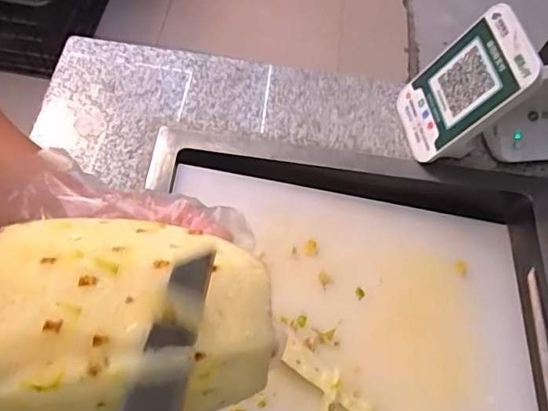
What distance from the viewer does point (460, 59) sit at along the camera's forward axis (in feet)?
1.676

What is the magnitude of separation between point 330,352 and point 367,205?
16.5cm

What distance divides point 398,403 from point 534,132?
305mm

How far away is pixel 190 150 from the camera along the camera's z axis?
54.0 centimetres

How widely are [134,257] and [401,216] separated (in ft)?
1.279

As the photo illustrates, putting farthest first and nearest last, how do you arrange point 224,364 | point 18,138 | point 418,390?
point 418,390 → point 18,138 → point 224,364

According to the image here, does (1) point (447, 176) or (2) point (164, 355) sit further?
(1) point (447, 176)

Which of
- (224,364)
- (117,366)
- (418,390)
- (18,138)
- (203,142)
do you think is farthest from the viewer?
(203,142)

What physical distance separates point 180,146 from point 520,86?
328 millimetres

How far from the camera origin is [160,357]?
8.32 inches

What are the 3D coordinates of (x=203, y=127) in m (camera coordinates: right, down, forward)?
(-0.075, -0.084, 0.554)

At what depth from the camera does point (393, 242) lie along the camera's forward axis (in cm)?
54.2

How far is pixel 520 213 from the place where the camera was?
558 millimetres

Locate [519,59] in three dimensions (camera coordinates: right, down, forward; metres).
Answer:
(0.216, -0.129, 0.457)

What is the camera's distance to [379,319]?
500mm

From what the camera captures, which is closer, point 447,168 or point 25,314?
point 25,314

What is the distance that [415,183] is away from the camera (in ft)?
1.789

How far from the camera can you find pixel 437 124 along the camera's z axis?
529 mm

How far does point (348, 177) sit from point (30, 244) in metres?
0.375

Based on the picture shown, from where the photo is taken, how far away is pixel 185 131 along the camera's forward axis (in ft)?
1.794

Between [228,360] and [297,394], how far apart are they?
237 millimetres

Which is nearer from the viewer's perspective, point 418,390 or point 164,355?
point 164,355

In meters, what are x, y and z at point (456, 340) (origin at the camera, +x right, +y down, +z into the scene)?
(0.179, 0.133, 0.515)
